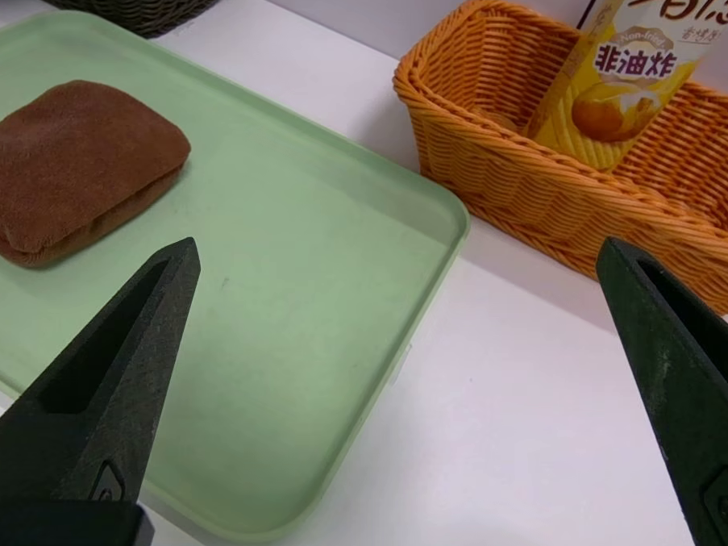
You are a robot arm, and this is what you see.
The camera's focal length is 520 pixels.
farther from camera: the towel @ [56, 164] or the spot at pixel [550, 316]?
the spot at pixel [550, 316]
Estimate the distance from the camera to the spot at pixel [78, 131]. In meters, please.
0.279 m
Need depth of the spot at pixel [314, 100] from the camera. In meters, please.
0.441 m
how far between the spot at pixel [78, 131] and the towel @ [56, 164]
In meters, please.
0.027 m
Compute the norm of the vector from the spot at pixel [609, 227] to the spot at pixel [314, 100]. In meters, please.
0.254 m
